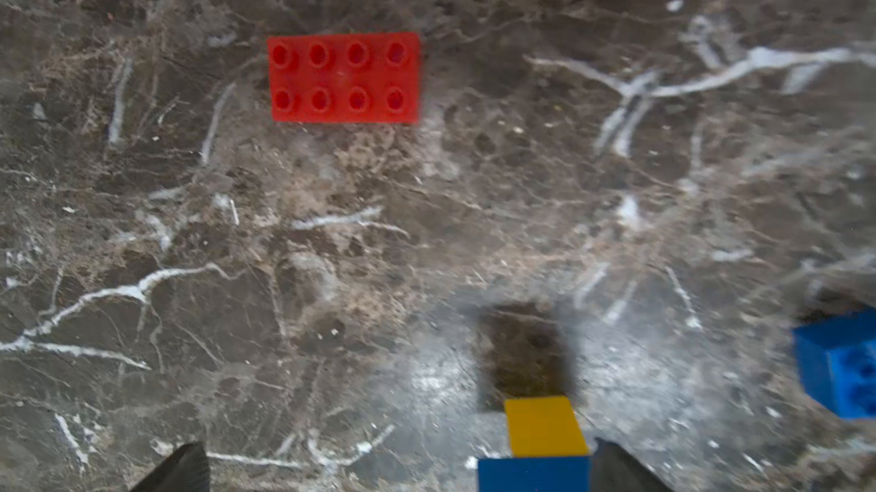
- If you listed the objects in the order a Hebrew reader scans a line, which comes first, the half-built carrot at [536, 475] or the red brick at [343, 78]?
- the half-built carrot
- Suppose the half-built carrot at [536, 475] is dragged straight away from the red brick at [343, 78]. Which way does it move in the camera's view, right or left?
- right
